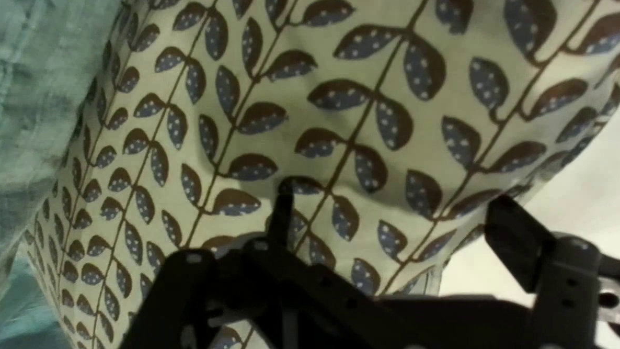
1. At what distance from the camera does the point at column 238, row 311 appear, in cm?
That's 11.6cm.
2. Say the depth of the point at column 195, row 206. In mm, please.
Its depth is about 166mm.
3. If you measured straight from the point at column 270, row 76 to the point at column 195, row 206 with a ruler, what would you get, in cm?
Looks like 6.7cm.
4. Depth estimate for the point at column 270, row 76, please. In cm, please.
13.5cm.
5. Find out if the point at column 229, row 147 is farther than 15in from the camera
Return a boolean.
false
